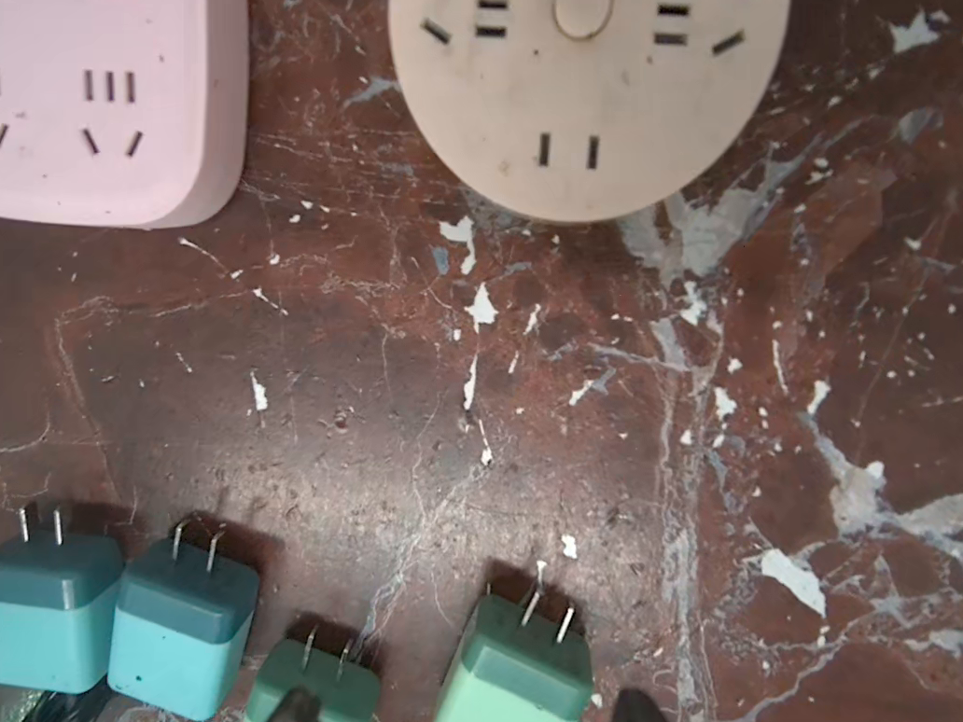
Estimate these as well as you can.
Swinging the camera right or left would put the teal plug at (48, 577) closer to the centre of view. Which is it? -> left
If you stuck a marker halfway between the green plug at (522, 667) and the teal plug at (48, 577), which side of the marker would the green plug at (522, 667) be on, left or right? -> right
